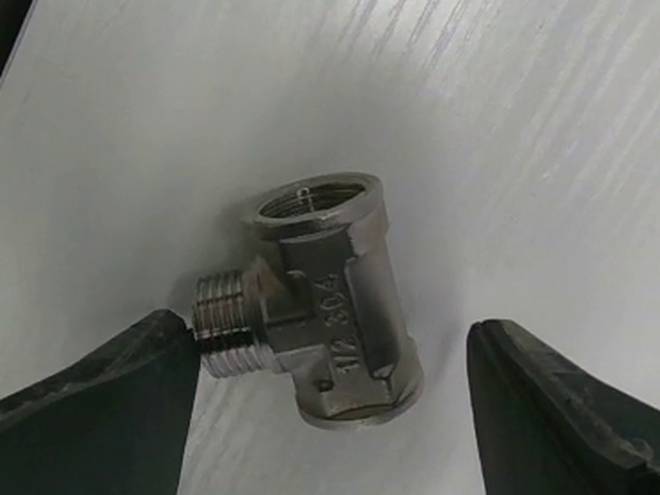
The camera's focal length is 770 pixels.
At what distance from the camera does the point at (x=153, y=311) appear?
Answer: About 14.9 centimeters
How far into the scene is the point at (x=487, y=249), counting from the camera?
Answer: About 16.0 centimeters
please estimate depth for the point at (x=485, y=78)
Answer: About 14.8 centimeters
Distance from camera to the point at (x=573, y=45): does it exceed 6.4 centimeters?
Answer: Yes
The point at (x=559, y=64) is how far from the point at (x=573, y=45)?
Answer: About 0.5 centimeters
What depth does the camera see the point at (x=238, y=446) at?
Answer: About 16.9 centimeters
